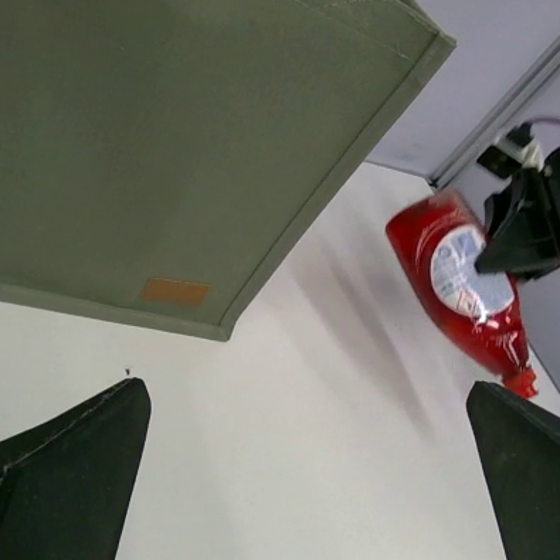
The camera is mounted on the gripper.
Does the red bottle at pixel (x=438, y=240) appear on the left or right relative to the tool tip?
right

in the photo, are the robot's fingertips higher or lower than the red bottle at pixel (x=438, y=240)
lower

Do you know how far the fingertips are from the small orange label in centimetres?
roughly 32.0cm

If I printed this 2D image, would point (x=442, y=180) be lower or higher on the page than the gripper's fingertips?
higher

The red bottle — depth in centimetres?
roughly 50.3cm

